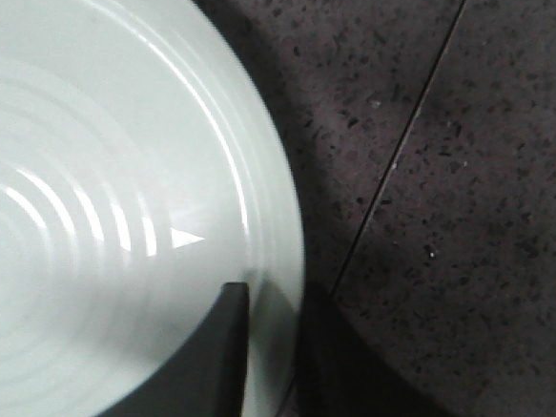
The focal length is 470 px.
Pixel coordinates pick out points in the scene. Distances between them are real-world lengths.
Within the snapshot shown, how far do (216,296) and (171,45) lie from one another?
64mm

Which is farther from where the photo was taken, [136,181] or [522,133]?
[522,133]

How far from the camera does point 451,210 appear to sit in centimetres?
13.2

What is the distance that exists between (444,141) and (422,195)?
0.052 ft

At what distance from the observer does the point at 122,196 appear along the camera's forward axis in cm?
10.7

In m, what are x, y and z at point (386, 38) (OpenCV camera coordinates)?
(0.029, -0.046, 0.127)

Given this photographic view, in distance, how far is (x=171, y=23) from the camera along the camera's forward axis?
0.385ft

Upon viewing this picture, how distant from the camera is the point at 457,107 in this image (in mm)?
129

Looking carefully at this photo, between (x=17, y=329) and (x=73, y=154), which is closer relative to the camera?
(x=73, y=154)

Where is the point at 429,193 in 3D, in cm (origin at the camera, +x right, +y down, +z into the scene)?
(4.2, -0.4, 13.1)

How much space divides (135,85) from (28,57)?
27mm

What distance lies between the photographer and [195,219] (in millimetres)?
116

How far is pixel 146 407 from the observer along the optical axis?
0.215 ft

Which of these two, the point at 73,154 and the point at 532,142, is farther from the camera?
the point at 532,142

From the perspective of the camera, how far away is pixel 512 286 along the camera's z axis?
0.133 meters

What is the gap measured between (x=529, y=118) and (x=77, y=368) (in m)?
0.139

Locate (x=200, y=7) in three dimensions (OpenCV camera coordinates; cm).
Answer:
(-2.1, -5.5, 12.7)

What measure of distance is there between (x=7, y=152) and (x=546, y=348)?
153mm

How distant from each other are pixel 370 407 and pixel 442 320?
0.075m

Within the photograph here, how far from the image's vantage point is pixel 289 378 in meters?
0.126

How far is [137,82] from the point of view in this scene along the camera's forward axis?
118 mm
